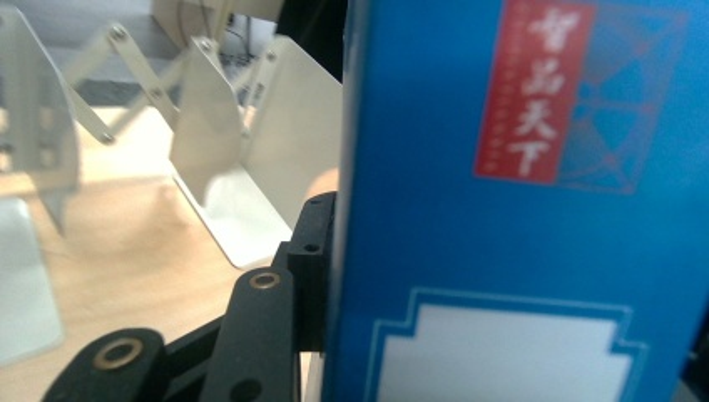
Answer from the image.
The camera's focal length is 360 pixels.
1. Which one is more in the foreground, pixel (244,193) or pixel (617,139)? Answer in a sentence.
The nearer one is pixel (617,139).
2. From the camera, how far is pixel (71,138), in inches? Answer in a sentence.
I'd estimate 8.3in.
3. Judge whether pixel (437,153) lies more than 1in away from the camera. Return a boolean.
true
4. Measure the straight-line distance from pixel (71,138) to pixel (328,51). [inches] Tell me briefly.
57.7in
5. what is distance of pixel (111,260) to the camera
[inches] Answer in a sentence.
I'd say 11.7in.
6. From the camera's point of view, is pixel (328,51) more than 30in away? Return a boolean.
true
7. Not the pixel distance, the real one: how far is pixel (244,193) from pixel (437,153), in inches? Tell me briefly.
Roughly 15.7in.
